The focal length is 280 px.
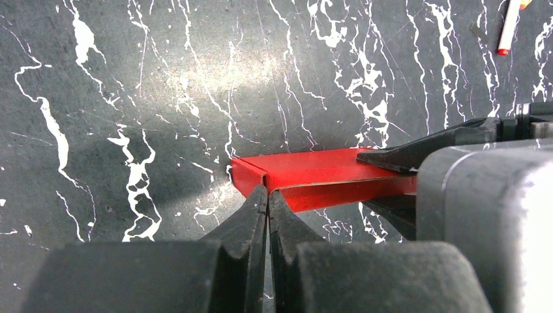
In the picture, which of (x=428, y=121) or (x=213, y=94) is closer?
(x=213, y=94)

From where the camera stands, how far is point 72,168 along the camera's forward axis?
0.635 ft

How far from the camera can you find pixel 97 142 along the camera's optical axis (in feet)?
0.645

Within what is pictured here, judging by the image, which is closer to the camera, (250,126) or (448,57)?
(250,126)

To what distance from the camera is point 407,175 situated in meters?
0.164

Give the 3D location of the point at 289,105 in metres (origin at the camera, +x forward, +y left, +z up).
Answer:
(0.241, -0.016, 0.045)

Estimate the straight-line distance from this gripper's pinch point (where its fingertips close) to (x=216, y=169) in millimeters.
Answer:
89

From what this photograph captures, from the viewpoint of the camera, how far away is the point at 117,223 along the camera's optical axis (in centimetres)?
20.8

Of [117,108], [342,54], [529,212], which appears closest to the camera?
[529,212]

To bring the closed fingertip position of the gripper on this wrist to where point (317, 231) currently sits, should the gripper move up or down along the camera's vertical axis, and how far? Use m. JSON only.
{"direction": "down", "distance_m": 0.050}

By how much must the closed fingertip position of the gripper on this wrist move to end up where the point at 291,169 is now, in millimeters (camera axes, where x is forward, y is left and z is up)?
(15, -14, 12)

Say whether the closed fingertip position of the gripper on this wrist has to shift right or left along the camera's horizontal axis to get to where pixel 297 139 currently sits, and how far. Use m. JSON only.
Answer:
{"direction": "right", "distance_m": 0.025}

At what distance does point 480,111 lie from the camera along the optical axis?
0.318 m

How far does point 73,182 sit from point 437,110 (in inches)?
13.29

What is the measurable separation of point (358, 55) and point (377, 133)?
0.076m

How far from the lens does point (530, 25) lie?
0.326 meters

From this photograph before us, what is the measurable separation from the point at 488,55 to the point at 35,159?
1.422 ft

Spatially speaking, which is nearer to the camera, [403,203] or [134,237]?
[403,203]

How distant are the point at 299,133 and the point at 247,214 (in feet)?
0.502

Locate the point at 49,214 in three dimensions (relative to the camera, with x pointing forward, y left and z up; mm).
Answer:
(193, 153, -38)

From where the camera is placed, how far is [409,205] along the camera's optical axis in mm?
165

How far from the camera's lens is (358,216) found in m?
0.281

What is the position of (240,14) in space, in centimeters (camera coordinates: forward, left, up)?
(21.7, 2.4, 11.2)

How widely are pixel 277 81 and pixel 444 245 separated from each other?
214 millimetres

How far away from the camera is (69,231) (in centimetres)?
19.8

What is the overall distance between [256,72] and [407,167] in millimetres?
136

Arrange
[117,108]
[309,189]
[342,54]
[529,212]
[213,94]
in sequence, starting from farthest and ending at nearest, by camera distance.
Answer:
[342,54] > [213,94] > [117,108] > [309,189] > [529,212]
